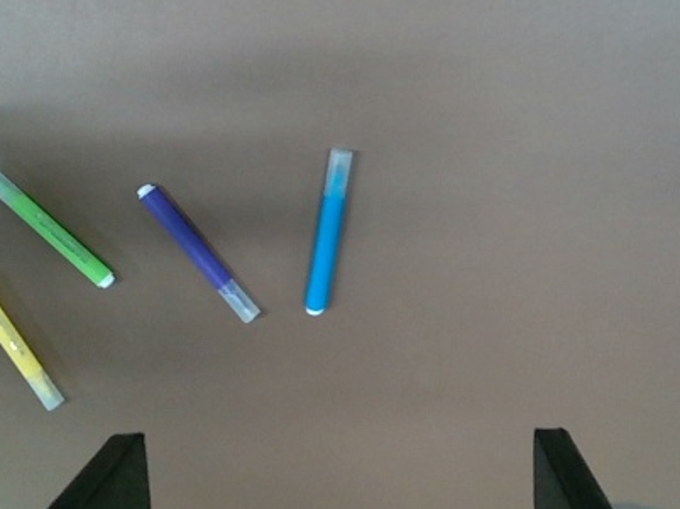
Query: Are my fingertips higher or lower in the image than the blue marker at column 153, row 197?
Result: lower
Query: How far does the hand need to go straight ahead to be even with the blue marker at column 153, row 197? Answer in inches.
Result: 13.2
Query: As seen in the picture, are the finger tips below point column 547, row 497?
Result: no
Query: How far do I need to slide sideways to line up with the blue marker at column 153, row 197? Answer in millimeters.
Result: left: 160
